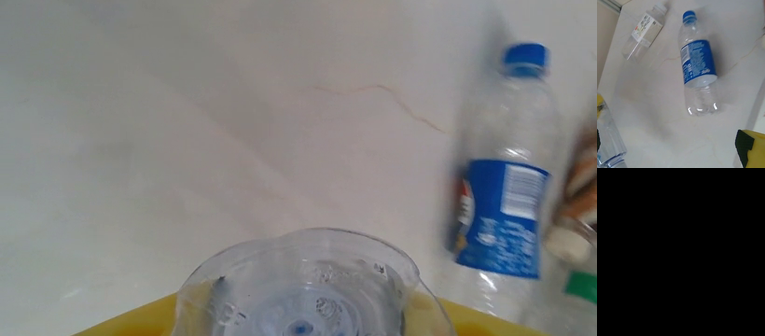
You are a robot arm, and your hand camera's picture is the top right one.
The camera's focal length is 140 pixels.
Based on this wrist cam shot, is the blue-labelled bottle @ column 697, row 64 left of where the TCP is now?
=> No
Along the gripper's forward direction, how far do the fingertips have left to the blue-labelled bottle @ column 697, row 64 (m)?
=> 0.172 metres
